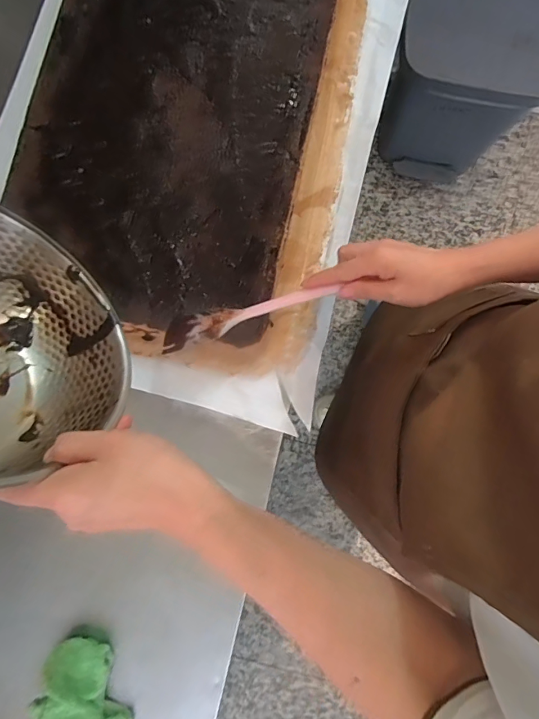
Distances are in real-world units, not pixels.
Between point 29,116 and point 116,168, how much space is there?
0.448ft

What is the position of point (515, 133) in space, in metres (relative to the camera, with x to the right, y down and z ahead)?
(0.829, -0.764, 1.375)

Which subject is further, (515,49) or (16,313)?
(515,49)

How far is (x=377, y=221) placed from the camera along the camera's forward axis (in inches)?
54.00

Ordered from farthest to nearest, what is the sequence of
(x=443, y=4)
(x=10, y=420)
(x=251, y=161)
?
(x=443, y=4), (x=251, y=161), (x=10, y=420)

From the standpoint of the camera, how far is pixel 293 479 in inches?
54.24

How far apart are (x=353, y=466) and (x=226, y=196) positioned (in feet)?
1.243

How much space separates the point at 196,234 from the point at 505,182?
1281 mm

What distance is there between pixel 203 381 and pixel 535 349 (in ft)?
1.229

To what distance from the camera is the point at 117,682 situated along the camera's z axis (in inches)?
22.32

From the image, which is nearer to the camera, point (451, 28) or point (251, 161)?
point (251, 161)

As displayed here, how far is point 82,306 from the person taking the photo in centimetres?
44.6

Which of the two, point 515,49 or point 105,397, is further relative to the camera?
point 515,49

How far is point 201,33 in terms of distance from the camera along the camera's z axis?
54.7 centimetres

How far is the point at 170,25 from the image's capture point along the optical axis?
55.0 centimetres

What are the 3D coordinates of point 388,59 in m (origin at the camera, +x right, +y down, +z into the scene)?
(0.168, -0.423, 0.570)

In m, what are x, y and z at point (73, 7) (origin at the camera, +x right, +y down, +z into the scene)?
(-0.264, -0.477, 0.559)

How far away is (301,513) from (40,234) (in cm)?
114.9

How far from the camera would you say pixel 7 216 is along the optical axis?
1.321 ft

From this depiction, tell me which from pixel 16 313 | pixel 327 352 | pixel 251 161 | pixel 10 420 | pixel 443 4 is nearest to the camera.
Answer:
pixel 10 420

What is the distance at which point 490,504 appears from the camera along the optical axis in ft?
0.830

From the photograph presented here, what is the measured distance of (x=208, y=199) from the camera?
1.770ft

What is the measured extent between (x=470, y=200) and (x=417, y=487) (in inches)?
52.20
